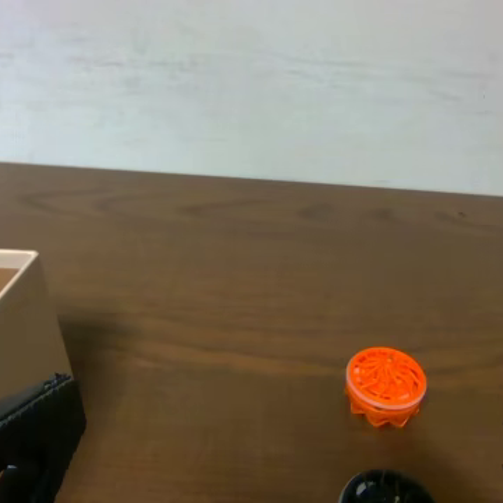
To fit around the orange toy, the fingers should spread 50 mm.
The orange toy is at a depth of 288 mm.
